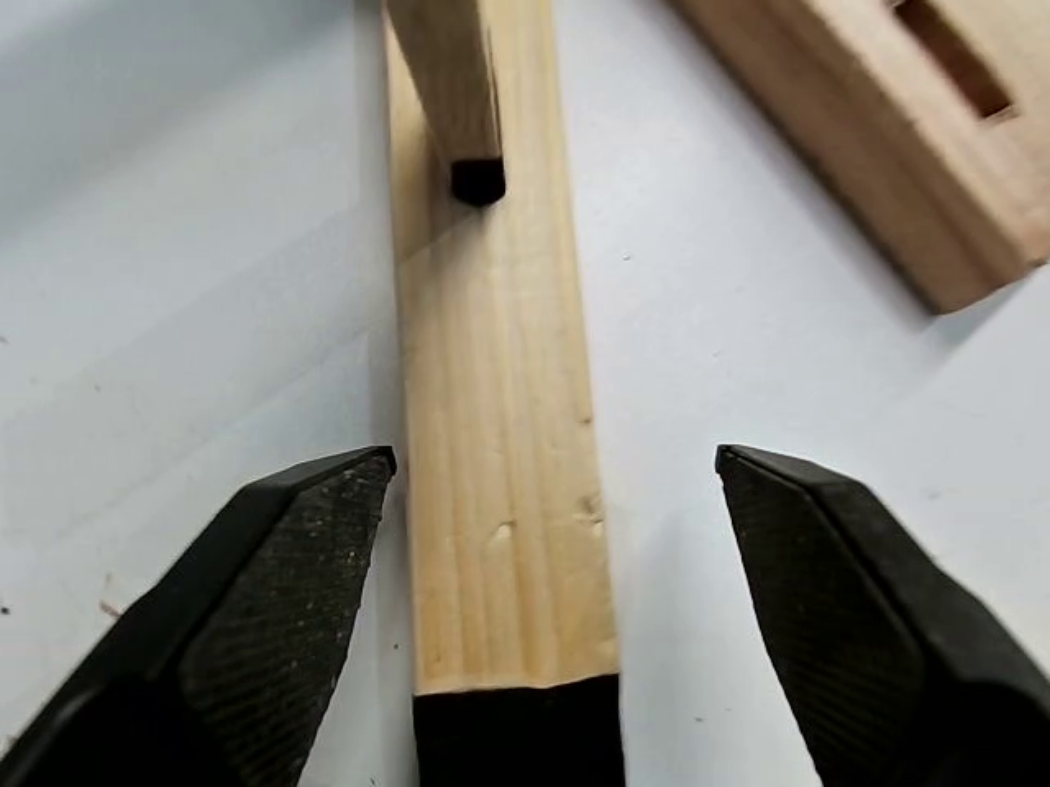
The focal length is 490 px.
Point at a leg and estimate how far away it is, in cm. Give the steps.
Position in the image: (501, 394)
Endpoints: (406, 401), (588, 391)
Size in the image = √((588 - 406)² + (401 - 391)²) = 182 px
True size ≈ 3.5 cm
Distance from the camera = focal length × true size / size in the image = 490 × 3.5 / 182 = 9.4 cm
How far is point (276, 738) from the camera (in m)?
0.061
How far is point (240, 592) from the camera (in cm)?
5.6
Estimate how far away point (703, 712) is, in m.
0.097
